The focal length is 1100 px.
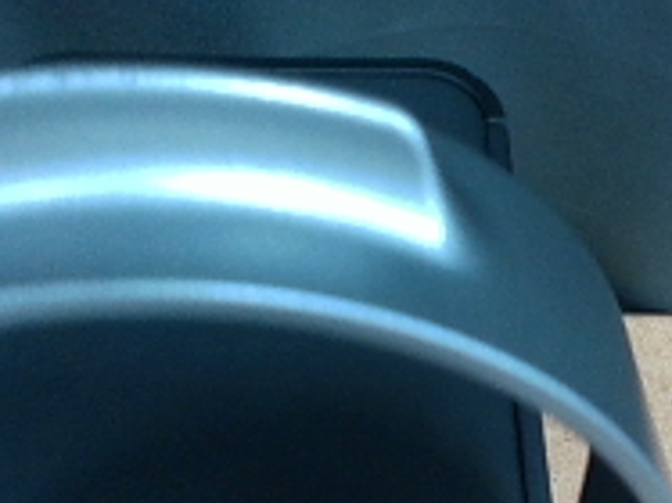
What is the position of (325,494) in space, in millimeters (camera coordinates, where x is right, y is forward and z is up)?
(-2, 207, -45)

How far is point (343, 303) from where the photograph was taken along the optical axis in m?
0.094

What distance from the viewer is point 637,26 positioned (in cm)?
39.0

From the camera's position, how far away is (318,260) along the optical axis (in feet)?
0.314

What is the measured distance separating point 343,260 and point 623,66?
13.50 inches

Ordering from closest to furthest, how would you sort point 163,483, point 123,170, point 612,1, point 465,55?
1. point 123,170
2. point 163,483
3. point 612,1
4. point 465,55

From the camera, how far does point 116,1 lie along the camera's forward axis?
0.390 m

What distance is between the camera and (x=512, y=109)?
460 millimetres

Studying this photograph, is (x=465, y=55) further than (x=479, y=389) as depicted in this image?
Yes

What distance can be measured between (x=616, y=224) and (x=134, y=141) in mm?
447

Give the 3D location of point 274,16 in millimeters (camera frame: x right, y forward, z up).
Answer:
(-22, 394, 84)

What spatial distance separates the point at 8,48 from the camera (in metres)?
0.432

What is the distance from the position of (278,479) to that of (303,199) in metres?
0.121

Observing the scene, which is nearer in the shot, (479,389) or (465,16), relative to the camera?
(479,389)

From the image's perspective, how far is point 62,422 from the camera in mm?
214

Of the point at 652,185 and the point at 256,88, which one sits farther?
the point at 652,185

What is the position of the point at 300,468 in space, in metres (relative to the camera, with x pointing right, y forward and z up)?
(-0.006, 0.209, -0.040)

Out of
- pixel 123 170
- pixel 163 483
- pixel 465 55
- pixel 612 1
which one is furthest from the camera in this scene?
pixel 465 55

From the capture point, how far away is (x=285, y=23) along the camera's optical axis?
0.399 m

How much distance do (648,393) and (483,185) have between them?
463 millimetres

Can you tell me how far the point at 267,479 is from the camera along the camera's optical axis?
208 mm

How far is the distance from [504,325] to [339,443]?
115 millimetres
